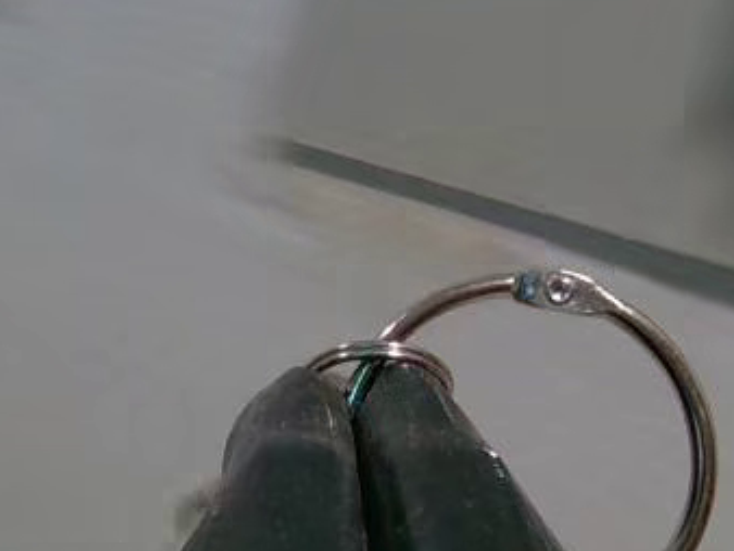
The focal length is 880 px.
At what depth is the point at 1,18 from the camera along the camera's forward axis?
1.159 ft

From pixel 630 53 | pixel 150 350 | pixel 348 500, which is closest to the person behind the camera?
pixel 348 500

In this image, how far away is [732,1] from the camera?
0.234 m

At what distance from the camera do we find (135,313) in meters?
0.354

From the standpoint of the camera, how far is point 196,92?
12.52 inches

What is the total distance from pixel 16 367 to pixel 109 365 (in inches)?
2.39

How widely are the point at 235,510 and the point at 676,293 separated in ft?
0.693

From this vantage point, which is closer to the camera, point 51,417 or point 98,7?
point 98,7

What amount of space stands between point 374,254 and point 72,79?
0.475 feet

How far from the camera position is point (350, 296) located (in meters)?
0.306

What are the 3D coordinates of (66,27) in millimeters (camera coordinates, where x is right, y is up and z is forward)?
(-117, 96, 339)

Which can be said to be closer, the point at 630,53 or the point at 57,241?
the point at 630,53

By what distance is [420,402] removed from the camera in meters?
0.088

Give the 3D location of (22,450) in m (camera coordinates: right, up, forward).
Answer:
(-0.168, -0.085, 0.408)

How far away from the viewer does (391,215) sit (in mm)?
293

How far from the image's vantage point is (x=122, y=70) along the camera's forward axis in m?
0.330

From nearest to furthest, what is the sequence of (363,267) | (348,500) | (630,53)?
(348,500)
(630,53)
(363,267)

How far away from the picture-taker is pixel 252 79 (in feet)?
1.003

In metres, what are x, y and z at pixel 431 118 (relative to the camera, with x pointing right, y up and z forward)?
(0.019, 0.048, 0.278)

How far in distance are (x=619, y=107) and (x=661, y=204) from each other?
0.029m

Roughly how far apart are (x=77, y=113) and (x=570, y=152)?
7.67 inches

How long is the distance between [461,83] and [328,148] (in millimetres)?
50

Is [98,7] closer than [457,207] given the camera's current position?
No
